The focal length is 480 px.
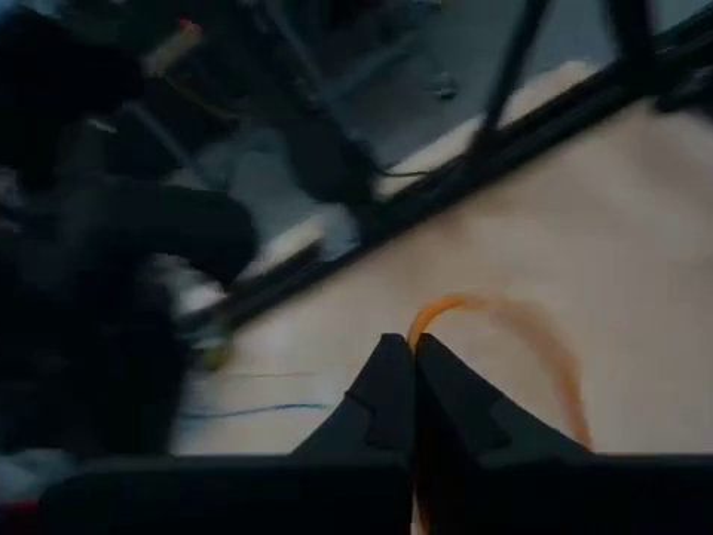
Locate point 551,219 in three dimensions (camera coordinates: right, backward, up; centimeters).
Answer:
(20.3, -49.2, 5.0)

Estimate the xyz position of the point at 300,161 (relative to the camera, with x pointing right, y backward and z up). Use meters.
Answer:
(-0.064, -0.558, 0.122)

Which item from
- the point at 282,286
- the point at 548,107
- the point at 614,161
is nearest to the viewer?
the point at 614,161

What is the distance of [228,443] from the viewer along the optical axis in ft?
1.750

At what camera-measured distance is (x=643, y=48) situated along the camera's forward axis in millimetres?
514

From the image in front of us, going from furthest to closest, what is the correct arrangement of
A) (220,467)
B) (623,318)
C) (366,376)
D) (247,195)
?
(247,195), (623,318), (366,376), (220,467)

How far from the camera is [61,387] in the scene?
0.561ft

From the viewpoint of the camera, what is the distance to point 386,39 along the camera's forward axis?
315.2cm

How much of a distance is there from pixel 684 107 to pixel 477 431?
1.893 feet

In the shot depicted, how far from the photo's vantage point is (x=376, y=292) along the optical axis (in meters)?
0.574

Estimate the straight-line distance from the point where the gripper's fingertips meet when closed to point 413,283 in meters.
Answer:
0.439

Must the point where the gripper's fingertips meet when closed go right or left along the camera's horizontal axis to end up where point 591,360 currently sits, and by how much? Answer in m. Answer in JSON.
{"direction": "right", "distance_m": 0.167}

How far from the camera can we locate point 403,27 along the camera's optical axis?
312.5 centimetres

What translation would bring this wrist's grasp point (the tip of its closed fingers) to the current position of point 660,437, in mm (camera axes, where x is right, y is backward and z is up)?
(181, -190, -89)

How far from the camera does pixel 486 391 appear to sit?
75 mm

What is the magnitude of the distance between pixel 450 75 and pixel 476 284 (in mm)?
2567

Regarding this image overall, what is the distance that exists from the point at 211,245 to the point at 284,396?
41.1cm

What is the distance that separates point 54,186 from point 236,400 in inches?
16.28

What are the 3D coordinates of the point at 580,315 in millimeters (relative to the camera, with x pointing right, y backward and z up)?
(187, -393, -40)

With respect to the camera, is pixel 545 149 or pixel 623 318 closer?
pixel 623 318

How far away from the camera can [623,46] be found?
0.522 meters

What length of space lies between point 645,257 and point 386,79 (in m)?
3.052

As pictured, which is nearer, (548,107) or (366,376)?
(366,376)

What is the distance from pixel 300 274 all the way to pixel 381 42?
2.922m

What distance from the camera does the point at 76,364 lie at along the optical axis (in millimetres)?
172

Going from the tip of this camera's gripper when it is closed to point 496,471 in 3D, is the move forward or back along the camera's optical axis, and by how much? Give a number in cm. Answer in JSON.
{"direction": "back", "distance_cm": 5.4}

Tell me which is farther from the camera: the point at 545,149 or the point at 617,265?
the point at 545,149
